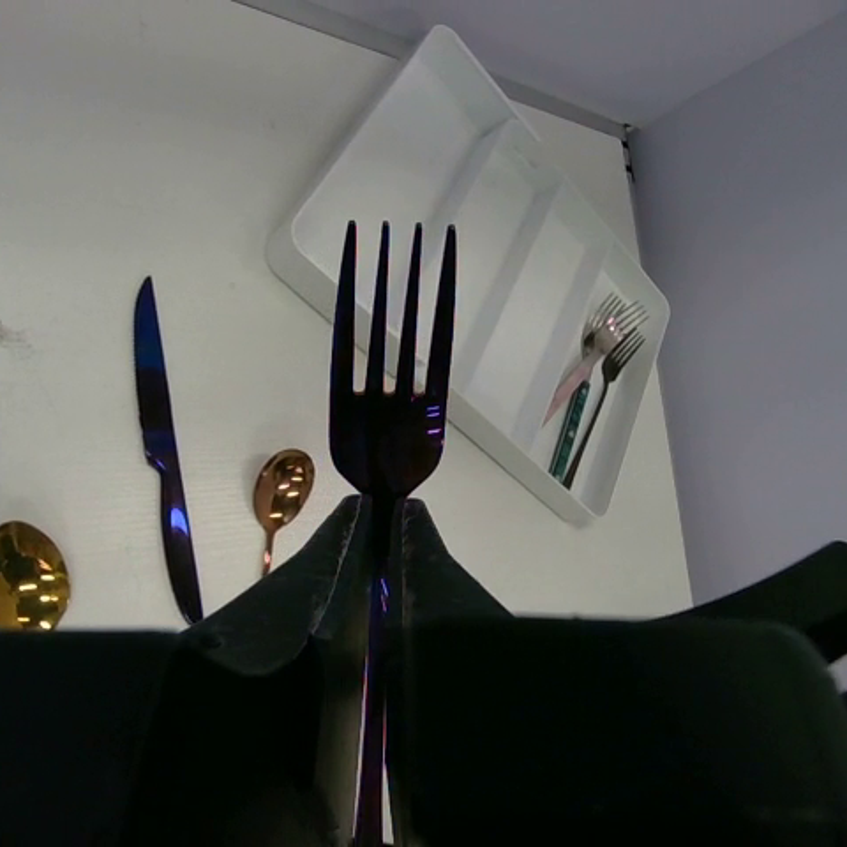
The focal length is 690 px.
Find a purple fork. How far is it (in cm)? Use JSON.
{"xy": [392, 415], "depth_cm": 13.6}
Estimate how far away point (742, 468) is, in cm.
72.4
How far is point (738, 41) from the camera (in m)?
0.665
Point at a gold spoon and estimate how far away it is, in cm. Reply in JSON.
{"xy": [22, 576], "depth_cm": 33.8}
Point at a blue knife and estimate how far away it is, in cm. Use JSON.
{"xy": [157, 424], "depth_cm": 41.4}
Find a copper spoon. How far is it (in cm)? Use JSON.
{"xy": [281, 491], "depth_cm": 43.6}
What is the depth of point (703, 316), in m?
0.752
